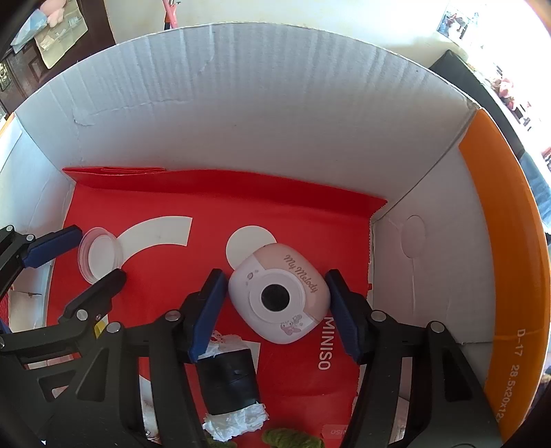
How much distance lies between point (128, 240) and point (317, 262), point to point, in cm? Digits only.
12
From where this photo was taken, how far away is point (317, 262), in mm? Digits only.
116
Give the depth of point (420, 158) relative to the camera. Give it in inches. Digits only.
3
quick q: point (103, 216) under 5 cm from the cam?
no
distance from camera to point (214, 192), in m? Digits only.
0.12
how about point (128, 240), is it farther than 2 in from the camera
yes
